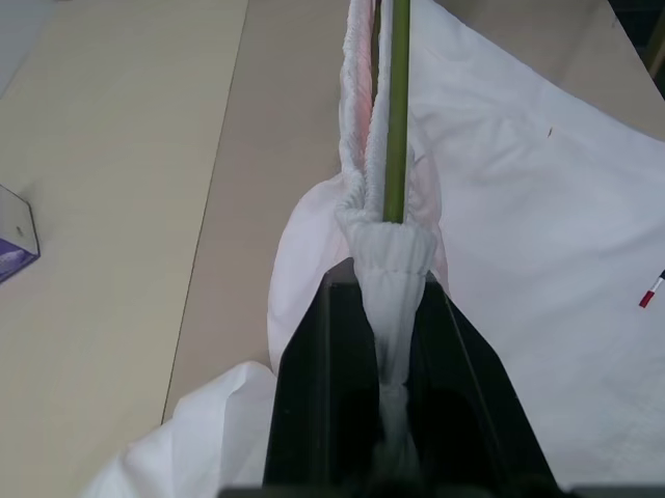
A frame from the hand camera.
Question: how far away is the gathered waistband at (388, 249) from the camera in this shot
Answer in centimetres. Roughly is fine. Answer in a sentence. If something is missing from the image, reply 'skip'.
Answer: The distance between the lens and the gathered waistband at (388, 249) is 7 cm.

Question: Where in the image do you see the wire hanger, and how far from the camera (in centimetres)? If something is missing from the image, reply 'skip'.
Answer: skip

